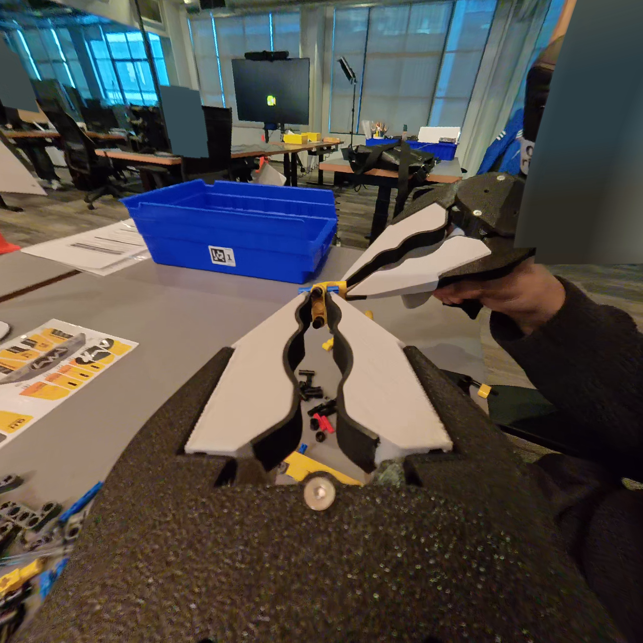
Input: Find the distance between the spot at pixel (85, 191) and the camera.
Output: 379.4 centimetres.
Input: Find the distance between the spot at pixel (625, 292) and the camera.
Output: 205.5 centimetres.
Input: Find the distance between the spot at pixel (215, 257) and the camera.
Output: 42.3 centimetres.
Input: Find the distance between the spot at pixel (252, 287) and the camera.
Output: 41.0 centimetres.
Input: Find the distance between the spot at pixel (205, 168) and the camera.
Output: 187.9 centimetres.
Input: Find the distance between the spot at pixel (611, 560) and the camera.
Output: 20.2 centimetres.
